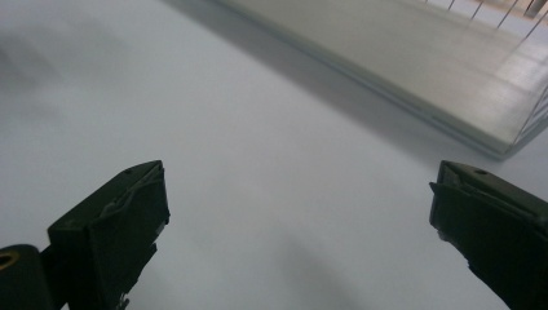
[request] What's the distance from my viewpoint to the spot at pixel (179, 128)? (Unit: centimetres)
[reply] 21.1 centimetres
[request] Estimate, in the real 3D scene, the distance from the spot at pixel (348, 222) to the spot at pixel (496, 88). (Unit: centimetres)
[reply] 16.6 centimetres
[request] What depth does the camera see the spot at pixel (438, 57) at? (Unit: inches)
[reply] 9.5 inches
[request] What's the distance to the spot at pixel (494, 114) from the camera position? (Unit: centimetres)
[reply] 20.0 centimetres
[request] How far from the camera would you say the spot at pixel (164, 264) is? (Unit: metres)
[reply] 0.154 metres
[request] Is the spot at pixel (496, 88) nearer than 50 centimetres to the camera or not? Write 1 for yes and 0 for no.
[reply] 1
